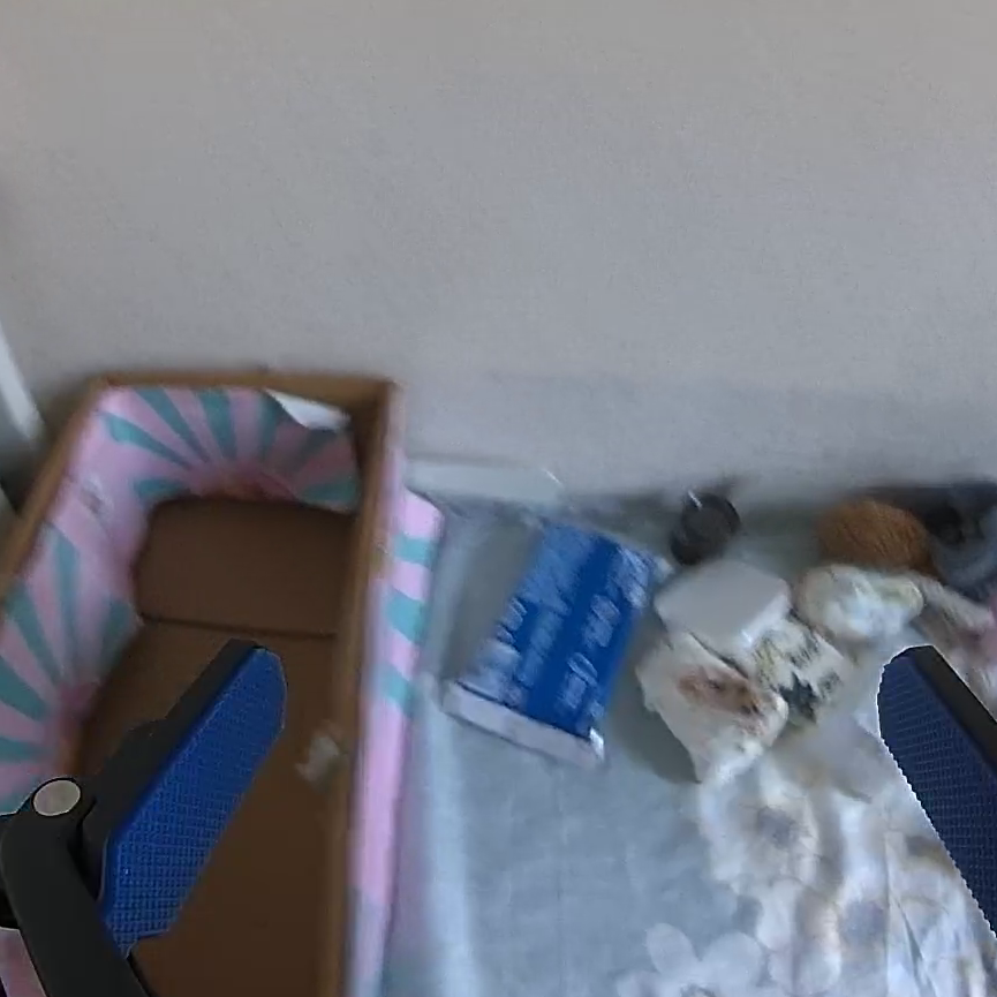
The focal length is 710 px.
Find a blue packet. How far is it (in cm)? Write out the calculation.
Pixel: (558, 641)
Opposite edges: (508, 601), (621, 667)
Size in pixels = sqrt((621 - 508)**2 + (667 - 601)**2) = 131 px
Actual size ~ 6.7 cm
Distance from the camera = focal length * actual size / size in pixels = 710 * 6.7 / 131 = 36.3 cm
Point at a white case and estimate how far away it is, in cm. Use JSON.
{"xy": [720, 603], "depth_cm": 37.5}
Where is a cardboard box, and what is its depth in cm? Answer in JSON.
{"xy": [259, 836], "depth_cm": 28.3}
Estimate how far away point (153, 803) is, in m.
0.067
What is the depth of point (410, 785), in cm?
30.3
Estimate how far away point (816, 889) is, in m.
0.293
